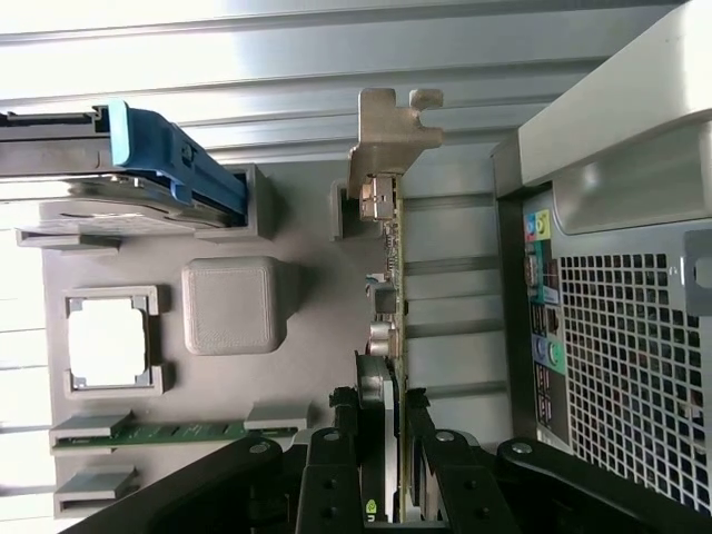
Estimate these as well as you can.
Prompt: Can you tell how far the spot at (149, 345) is from the camera?
A: 45.3 cm B: 25.9 cm
Response: B

Prompt: Can you tell how far the spot at (487, 492) is from the camera?
A: 12.5 cm B: 8.0 cm
Response: B

Prompt: Can you tell how far the spot at (50, 244) is from the camera?
A: 23.1 cm B: 164.1 cm C: 44.4 cm D: 85.4 cm
Response: A

Prompt: Can you tell how far the spot at (181, 485) is from the camera?
A: 4.5 cm B: 8.5 cm C: 2.4 cm
Response: B

Prompt: Can you tell how far the spot at (280, 207) is from the camera?
A: 26.8 cm B: 54.7 cm
Response: A

